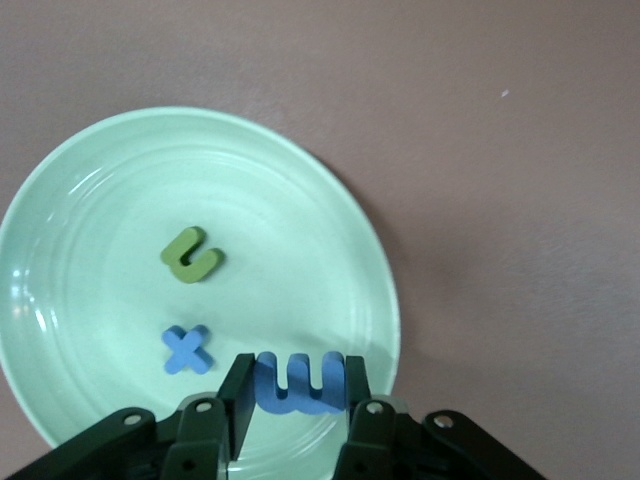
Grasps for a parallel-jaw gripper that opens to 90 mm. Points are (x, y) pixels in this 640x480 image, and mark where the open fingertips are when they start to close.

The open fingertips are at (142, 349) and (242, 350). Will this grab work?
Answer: Yes

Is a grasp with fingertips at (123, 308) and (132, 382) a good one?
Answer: No

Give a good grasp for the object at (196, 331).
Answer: [[149, 346], [233, 345]]

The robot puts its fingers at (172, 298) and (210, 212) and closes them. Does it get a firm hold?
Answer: No

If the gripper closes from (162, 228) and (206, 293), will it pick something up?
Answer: Yes

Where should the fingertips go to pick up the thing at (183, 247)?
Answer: [[163, 214], [217, 298]]

